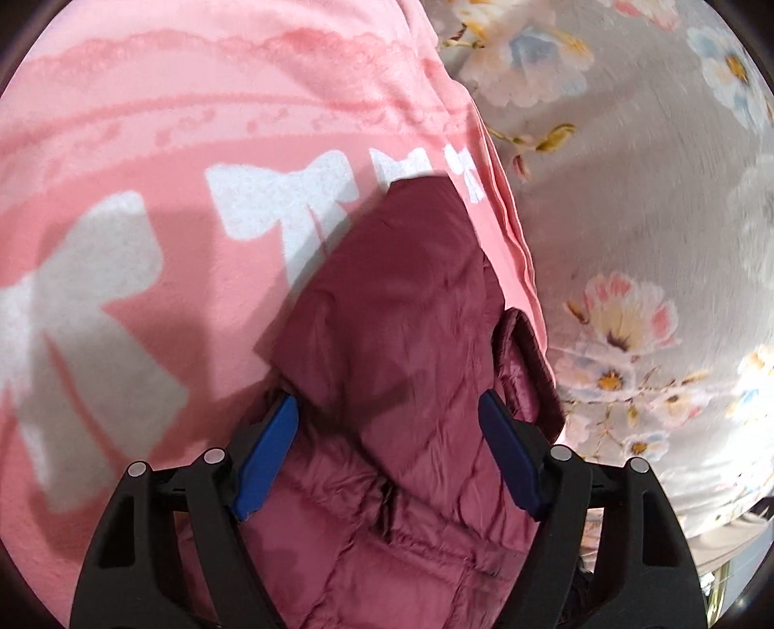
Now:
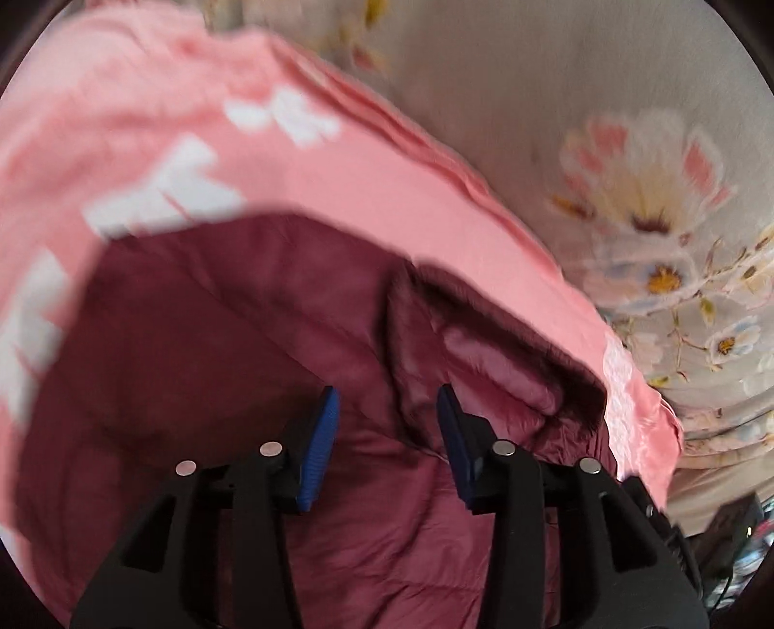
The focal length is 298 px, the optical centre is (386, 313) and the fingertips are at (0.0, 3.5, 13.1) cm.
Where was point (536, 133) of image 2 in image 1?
[582, 264]
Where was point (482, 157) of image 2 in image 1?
[543, 259]
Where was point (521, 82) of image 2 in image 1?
[593, 234]
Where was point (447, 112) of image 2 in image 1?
[542, 224]
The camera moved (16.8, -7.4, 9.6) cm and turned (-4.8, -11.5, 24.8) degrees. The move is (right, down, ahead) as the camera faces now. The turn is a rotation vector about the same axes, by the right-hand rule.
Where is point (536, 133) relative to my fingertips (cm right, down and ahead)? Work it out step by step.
Match in image 1: (582, 264)
Lens distortion: too large to triangulate
Estimated depth: about 21.7 cm
Right of the camera: about 14.1 cm
Down from the camera: about -16.9 cm
Offset = (right, down, depth) - fingertips = (14.1, -16.9, 21.7) - (0.0, 3.5, 13.1) = (14.1, -20.4, 8.6) cm
Between the fingers? no
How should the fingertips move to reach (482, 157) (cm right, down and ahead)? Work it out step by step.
Match in image 1: (543, 259)
Lens distortion: too large to triangulate
Estimated depth: about 27.5 cm
Right of the camera: about 10.3 cm
Down from the camera: about -16.7 cm
Offset = (right, down, depth) - fingertips = (10.3, -16.7, 27.5) - (0.0, 3.5, 13.1) = (10.3, -20.2, 14.4) cm
Between the fingers? no
